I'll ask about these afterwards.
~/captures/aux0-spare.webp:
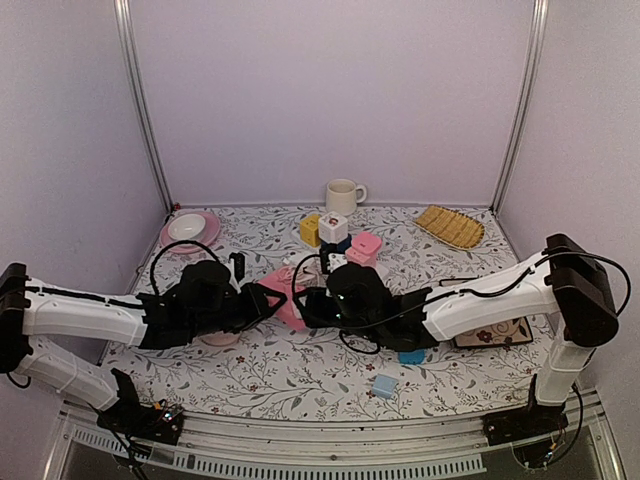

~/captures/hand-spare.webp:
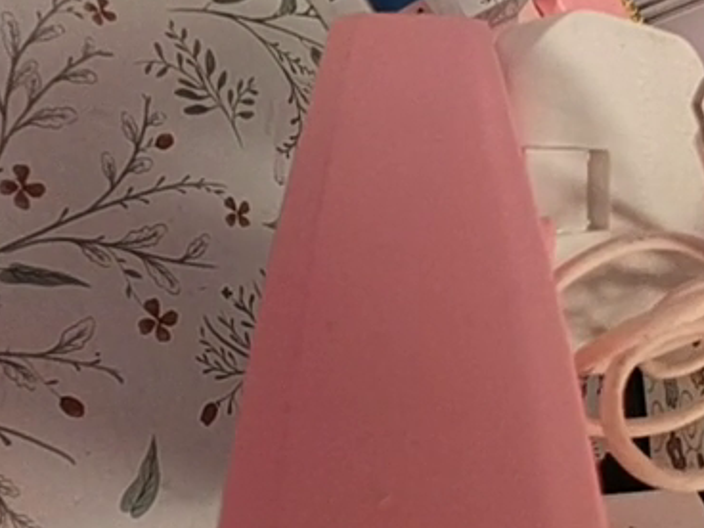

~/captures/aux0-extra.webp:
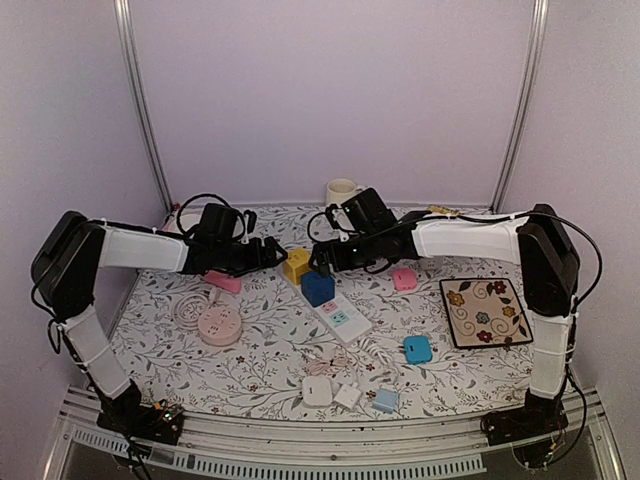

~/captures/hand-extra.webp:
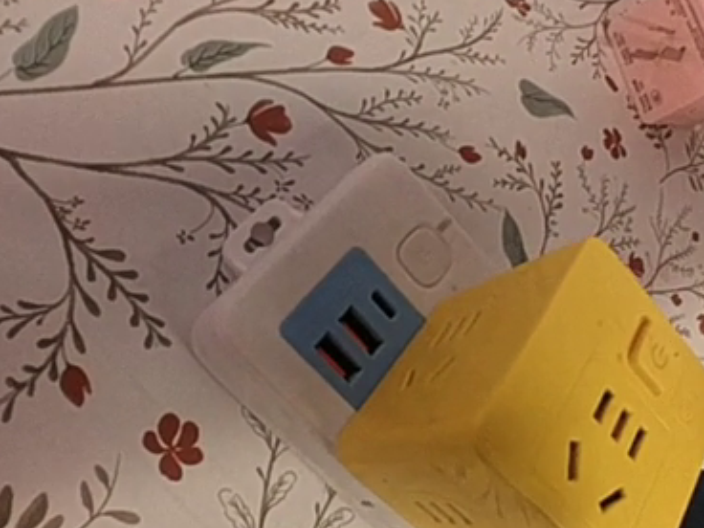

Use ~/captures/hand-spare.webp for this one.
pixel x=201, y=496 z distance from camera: 8 inches
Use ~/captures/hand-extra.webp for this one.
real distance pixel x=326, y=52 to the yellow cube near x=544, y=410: 6 inches
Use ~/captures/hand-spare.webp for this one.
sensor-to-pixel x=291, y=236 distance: 3 inches
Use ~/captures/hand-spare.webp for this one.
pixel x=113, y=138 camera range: 8 inches
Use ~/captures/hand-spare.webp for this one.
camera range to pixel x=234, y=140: 10 inches
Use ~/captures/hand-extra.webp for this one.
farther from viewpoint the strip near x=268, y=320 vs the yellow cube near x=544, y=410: the strip
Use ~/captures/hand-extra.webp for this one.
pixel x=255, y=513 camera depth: 7 inches
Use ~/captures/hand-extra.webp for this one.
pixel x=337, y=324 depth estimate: 6 inches
